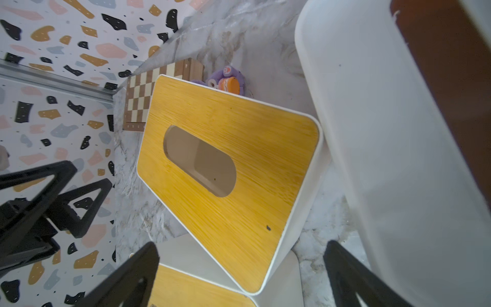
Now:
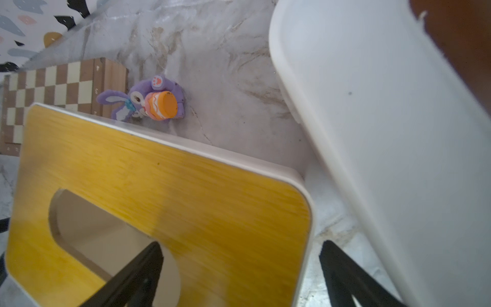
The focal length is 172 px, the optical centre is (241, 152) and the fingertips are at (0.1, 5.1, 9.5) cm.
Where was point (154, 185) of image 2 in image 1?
[227, 121]
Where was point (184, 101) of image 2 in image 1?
[244, 86]
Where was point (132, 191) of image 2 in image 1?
[214, 125]
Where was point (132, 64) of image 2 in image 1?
[207, 61]
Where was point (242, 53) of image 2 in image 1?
[292, 43]
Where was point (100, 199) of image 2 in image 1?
[194, 130]
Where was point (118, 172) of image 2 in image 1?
[206, 114]
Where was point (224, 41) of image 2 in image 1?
[278, 35]
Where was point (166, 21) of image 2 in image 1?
[233, 26]
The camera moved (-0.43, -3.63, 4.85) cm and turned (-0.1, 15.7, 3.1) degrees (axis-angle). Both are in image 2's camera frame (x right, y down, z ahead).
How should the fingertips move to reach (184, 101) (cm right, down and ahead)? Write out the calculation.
In image 1: (244, 86)
Lens distortion: small, but non-square pixels can throw off triangulation
Depth by eye ≈ 19.6 cm
Right of the camera ≈ -6.5 cm
Down from the camera ≈ -5.4 cm
From the fingertips = (right, down, depth) − fingertips = (-6.5, -5.4, 19.6) − (0.1, 5.1, 9.5) = (-6.6, -10.5, 10.1) cm
Between the fingers? no
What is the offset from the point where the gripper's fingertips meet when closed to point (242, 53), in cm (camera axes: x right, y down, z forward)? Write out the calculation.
In image 1: (292, 43)
Lens distortion: small
Corrected for the turn = (292, 43) rotated by (0.1, -15.7, -3.1) degrees = (238, 45)
Disparity in y = 45 − 53 = -8 px, too small to triangulate
Depth by eye ≈ 17.5 cm
Right of the camera ≈ 0.1 cm
Down from the camera ≈ -9.4 cm
From the fingertips = (right, down, depth) − fingertips = (0.1, -9.4, 17.5) − (0.1, 5.1, 9.5) = (0.0, -14.5, 8.0) cm
Between the fingers? no
